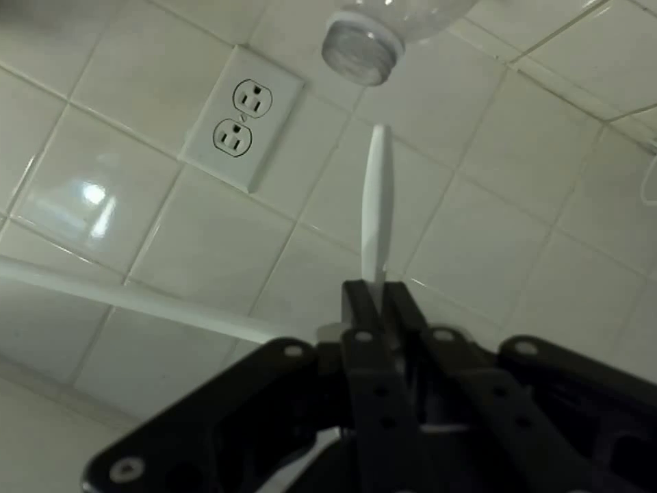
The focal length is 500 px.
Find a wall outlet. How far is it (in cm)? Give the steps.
Pixel: (241, 116)
Opposite edges: (215, 176), (273, 63)
Size in the image = √((273 - 215)² + (176 - 63)²) = 127 px
Physical size ≈ 11.1 cm
Distance from the camera = focal length · physical size / size in the image = 500 · 11.1 / 127 = 43.7 cm
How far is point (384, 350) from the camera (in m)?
0.119
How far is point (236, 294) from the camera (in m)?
0.448
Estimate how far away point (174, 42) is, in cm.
43.4
